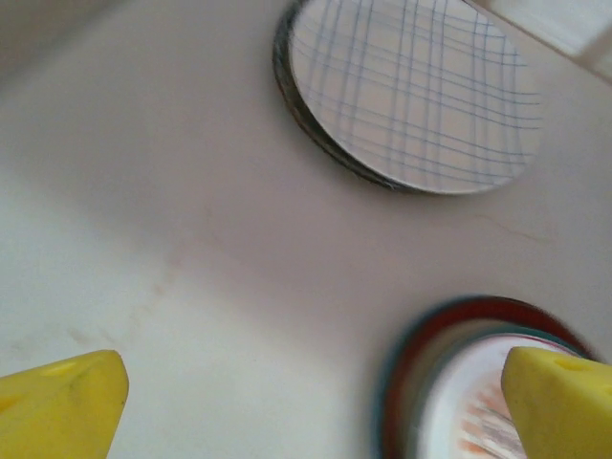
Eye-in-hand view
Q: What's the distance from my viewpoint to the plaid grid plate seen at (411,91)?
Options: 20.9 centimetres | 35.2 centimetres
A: 35.2 centimetres
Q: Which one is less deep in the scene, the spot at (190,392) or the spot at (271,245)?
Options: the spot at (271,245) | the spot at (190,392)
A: the spot at (190,392)
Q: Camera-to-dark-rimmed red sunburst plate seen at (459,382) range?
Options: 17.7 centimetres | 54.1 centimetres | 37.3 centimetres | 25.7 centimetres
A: 25.7 centimetres
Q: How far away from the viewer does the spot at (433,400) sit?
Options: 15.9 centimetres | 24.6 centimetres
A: 24.6 centimetres
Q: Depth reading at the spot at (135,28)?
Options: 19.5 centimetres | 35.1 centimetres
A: 35.1 centimetres
